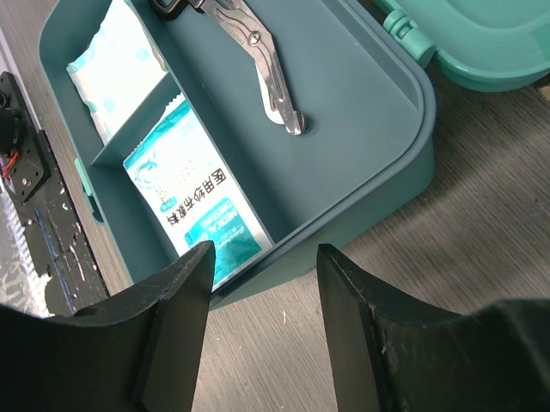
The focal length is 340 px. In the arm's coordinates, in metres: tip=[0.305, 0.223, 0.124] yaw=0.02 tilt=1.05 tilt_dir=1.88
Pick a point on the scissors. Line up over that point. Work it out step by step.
Scissors: pixel (235, 17)
Spot straight below the gripper: (266, 250)
Offset right in the image ≈ -0.018 m
Offset up in the image ≈ 0.118 m
Image right, in the arm's axes = (cos(yaw), sin(yaw)) = (cos(0.02), sin(0.02)) = (1.000, 0.020)
Image up, in the arm's axes = (-sin(yaw), cos(yaw)) = (-0.020, 1.000)
Move = offset right * image right + offset up * image up = -0.018 * (1.000, 0.020) + 0.118 * (-0.020, 1.000) = (-0.020, 0.118) m
New position = tip + move = (0.305, 0.223) + (-0.020, 0.118) = (0.285, 0.341) m
Distance to move = sqrt((-0.020)^2 + 0.118^2) = 0.120 m
Already lined up (within 0.02 m)? 0.120 >= 0.02, so no
